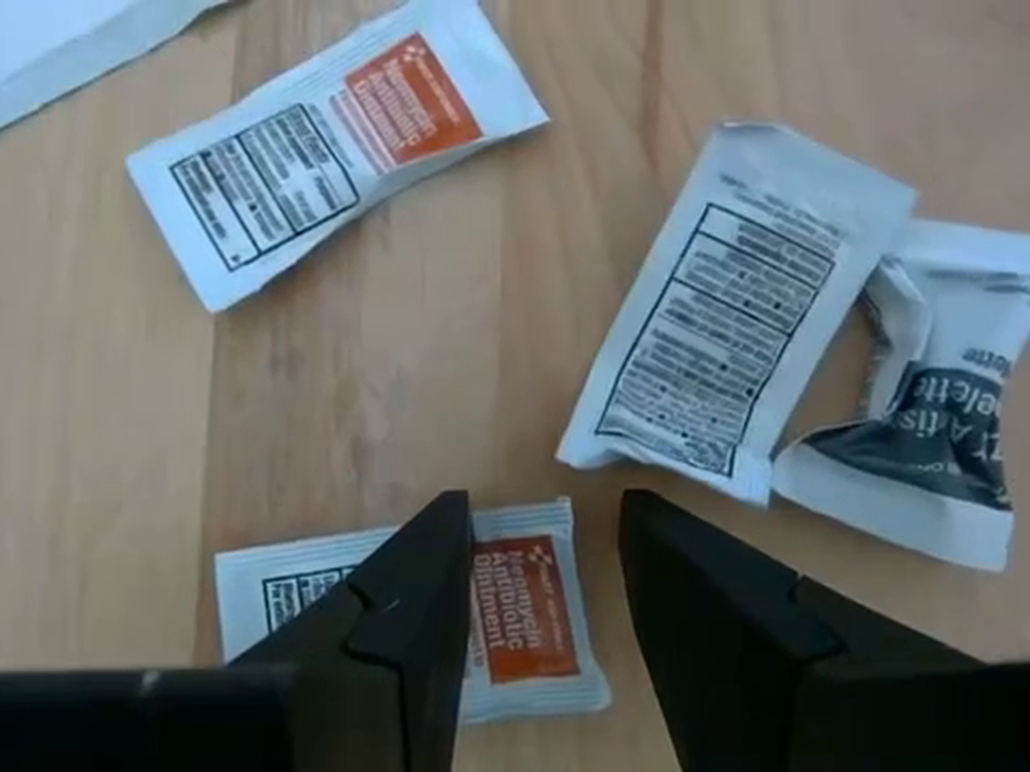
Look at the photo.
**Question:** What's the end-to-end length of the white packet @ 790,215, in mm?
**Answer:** 52

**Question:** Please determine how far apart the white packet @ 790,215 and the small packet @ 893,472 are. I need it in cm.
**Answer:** 4.0

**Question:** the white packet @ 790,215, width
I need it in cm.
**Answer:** 2.9

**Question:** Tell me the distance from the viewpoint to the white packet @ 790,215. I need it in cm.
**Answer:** 10.1

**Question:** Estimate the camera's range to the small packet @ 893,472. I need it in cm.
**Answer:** 9.8

